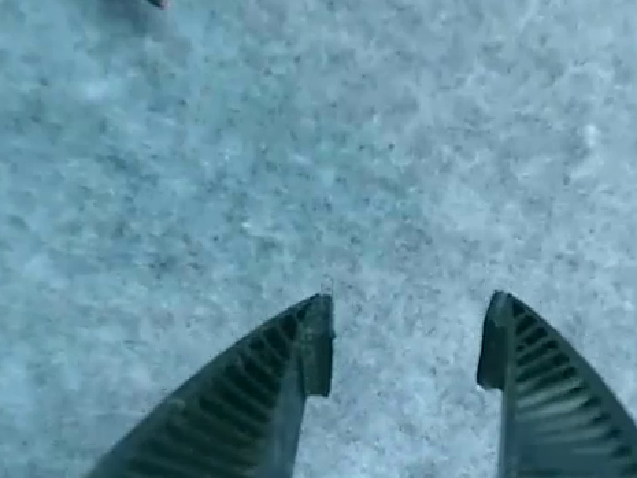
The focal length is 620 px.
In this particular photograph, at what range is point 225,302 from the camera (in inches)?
5.78

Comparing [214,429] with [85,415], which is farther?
[85,415]

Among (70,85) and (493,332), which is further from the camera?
(70,85)

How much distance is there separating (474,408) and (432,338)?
0.067 ft

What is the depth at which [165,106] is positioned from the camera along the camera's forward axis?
0.463 feet

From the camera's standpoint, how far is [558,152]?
0.139 m

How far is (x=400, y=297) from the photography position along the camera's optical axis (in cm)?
14.6

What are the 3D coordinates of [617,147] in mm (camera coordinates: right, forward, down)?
(70, 139, -21)

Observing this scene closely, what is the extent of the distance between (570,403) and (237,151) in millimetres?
88

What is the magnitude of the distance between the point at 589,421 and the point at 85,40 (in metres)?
0.126

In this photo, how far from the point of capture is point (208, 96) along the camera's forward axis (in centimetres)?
14.0

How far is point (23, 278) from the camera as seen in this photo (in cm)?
14.8

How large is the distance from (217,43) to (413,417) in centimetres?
9.8

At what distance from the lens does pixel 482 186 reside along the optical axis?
141mm

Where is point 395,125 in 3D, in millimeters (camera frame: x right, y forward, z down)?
(18, 139, -26)

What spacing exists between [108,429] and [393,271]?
0.247 ft

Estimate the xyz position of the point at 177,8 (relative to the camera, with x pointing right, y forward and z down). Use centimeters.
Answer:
(-3.1, 13.8, -5.1)

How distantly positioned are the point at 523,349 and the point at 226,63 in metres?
0.088

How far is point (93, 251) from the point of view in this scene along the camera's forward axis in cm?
14.6

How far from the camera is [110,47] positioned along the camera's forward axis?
0.459 feet

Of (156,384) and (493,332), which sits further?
(156,384)
